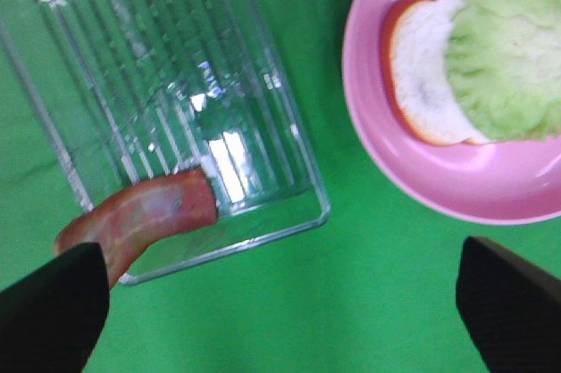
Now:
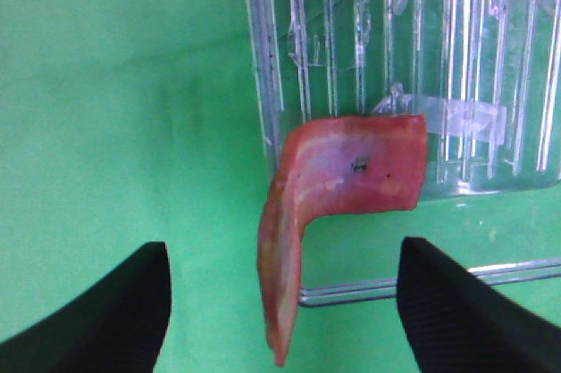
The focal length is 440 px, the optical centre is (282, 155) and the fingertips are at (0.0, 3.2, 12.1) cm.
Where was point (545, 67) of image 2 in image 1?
[266, 126]
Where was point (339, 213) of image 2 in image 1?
[173, 235]
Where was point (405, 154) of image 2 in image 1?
[197, 192]
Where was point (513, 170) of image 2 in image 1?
[274, 188]
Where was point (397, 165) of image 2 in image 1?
[195, 199]
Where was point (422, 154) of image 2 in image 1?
[207, 189]
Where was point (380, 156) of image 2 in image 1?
[185, 196]
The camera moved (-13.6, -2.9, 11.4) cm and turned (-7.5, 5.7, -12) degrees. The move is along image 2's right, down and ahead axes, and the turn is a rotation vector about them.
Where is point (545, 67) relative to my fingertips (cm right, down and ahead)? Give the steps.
In image 1: (266, 126)
Lens distortion: small
With the camera's turn undone = (266, 126) rotated by (7.5, -5.7, 12) degrees = (234, 60)
Parallax in x = 234 − 545 = -311 px
Pixels from centre = 234 − 282 = -48 px
Depth = (focal length × move right − pixels from centre × move ahead) ÷ parallax = (440 × (-13.6) − (-48) × 11.4) ÷ (-311) = (-5984 − (-547.2)) ÷ (-311) = -5436.8 ÷ (-311) = 17.5 cm
Right of the camera ≈ 10.3 cm
Down from the camera ≈ -3.5 cm
Offset = (right, down, depth) − fingertips = (10.3, -3.5, 17.5) − (0.0, 3.2, 12.1) = (10.3, -6.7, 5.4) cm
Between the fingers? no
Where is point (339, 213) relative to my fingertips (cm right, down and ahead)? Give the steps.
In image 1: (173, 235)
Lens distortion: small
With the camera's turn undone = (173, 235) rotated by (7.5, -5.7, 12) degrees = (118, 149)
Parallax in x = 118 − 339 = -221 px
Pixels from centre = 118 − 282 = -164 px
Depth = (focal length × move right − pixels from centre × move ahead) ÷ parallax = (440 × (-13.6) − (-164) × 11.4) ÷ (-221) = (-5984 − (-1869.6)) ÷ (-221) = -4114.4 ÷ (-221) = 18.6 cm
Right of the camera = (x − centre x) × depth ÷ focal length = (339 − 282) × 18.6 ÷ 440 = 2.4 cm
Down from the camera = (y − centre y) × depth ÷ focal length = (213 − 155) × 18.6 ÷ 440 = 2.5 cm
Offset = (right, down, depth) − fingertips = (2.4, 2.5, 18.6) − (0.0, 3.2, 12.1) = (2.4, -0.7, 6.5) cm
Between the fingers? no
